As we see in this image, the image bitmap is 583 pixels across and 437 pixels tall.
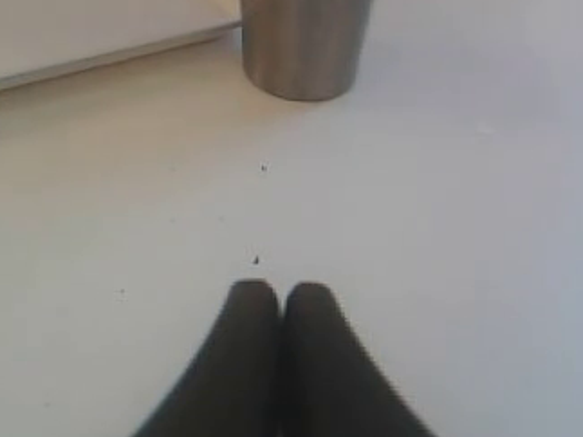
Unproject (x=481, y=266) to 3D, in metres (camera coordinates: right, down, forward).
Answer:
(0.078, 0.019, 0.371)

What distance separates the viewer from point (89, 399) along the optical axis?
0.310 m

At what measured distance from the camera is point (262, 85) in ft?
1.501

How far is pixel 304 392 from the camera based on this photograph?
8.9 centimetres

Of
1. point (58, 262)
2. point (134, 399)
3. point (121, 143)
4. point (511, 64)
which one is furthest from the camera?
point (511, 64)

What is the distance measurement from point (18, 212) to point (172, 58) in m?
0.140

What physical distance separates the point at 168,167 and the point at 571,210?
0.182 metres

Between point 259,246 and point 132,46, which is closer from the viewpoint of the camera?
point 259,246

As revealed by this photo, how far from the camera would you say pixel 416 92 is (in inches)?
18.41

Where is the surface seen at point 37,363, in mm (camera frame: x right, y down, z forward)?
(-90, 51, 320)

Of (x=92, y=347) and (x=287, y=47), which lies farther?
(x=287, y=47)

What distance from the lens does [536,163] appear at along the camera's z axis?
1.399ft

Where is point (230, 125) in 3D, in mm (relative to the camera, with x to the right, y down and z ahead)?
(-30, -46, 435)

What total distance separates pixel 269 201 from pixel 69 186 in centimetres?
8.9

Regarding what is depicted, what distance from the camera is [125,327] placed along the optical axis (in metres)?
0.335

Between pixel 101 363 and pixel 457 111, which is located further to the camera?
pixel 457 111

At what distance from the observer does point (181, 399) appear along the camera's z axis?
88 mm

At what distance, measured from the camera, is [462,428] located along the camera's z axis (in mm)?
311

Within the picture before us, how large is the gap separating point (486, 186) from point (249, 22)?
139 mm

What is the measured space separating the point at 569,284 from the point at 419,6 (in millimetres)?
237

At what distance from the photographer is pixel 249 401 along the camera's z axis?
0.087m

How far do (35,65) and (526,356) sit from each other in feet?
0.878

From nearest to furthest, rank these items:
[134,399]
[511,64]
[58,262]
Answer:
1. [134,399]
2. [58,262]
3. [511,64]
